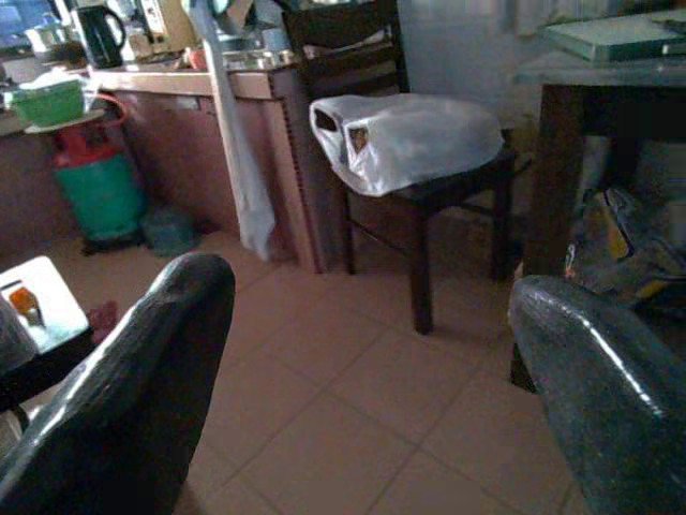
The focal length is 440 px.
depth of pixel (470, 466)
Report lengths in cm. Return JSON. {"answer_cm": 87.8}
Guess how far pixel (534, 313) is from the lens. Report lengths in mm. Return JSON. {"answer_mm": 92}
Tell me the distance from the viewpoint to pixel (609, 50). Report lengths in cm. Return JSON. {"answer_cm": 62.7}
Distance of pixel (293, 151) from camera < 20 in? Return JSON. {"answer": false}
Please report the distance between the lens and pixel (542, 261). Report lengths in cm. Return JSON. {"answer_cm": 81.8}
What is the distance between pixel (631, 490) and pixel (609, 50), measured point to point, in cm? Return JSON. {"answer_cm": 73.2}
